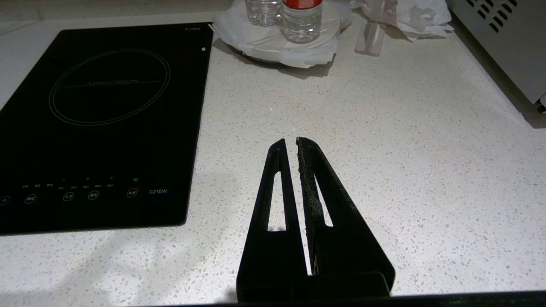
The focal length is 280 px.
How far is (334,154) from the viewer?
1.193ft

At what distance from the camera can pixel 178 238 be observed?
302mm

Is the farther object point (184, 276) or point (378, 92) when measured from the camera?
point (378, 92)

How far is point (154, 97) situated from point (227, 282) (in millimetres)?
301

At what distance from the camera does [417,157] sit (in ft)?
1.17

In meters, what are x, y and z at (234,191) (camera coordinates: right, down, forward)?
(-0.047, 0.043, 0.335)

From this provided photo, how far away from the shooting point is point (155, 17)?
573 mm

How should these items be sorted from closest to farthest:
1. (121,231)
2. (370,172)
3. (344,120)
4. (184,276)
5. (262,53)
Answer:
(184,276) → (121,231) → (370,172) → (344,120) → (262,53)

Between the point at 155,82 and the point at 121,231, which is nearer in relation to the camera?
the point at 121,231

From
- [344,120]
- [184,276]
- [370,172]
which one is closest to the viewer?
[184,276]

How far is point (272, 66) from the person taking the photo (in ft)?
1.55

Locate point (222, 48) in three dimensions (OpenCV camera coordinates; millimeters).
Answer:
(-93, -199, 508)

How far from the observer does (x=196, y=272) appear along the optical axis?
0.924 ft

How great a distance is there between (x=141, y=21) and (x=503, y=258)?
2.278 feet

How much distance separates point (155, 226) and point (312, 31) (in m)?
0.37

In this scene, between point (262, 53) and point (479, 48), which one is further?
point (479, 48)

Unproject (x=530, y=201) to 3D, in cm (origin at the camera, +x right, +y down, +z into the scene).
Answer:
(30.1, 5.3, 31.9)

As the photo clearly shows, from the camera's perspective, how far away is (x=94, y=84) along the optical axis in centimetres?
45.2

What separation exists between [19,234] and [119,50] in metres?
0.34

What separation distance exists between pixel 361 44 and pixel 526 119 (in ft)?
0.90

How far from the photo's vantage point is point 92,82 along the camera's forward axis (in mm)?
455

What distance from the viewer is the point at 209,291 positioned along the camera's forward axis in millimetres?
271

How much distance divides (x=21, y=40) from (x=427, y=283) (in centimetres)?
78.5
